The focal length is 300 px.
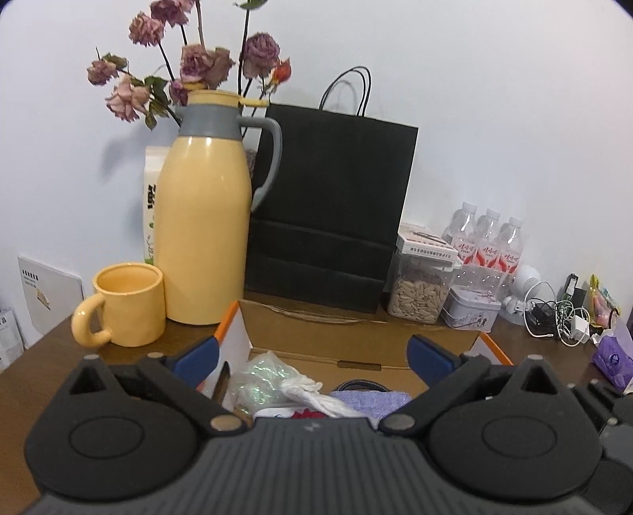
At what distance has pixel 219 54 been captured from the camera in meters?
0.332

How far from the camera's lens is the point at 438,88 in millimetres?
493

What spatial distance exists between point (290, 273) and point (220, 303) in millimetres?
155

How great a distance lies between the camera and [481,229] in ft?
1.832

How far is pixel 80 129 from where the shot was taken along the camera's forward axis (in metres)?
0.557

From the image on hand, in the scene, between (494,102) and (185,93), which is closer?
(185,93)

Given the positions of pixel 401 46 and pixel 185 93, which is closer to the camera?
pixel 185 93

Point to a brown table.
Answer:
[48,349]

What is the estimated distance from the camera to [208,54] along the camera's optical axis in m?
0.316

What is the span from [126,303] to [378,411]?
0.972 ft

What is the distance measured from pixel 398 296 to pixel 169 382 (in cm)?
47.1

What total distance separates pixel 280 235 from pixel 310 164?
0.428 ft

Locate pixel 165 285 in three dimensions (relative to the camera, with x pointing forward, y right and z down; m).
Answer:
(0.364, -0.202, 0.029)

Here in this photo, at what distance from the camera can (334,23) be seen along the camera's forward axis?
0.460 m

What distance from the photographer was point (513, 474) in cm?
3.5

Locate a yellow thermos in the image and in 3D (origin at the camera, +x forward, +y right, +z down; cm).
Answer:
(204, 222), at (34.8, -13.7, -5.2)

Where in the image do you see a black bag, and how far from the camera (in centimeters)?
(332,206), 48.0 centimeters

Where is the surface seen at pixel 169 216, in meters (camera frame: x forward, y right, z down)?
(0.340, -0.183, -0.060)

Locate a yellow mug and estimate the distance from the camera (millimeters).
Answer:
(127, 305), 291 millimeters

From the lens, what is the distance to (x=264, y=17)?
0.460 metres

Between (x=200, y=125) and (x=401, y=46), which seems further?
(x=401, y=46)
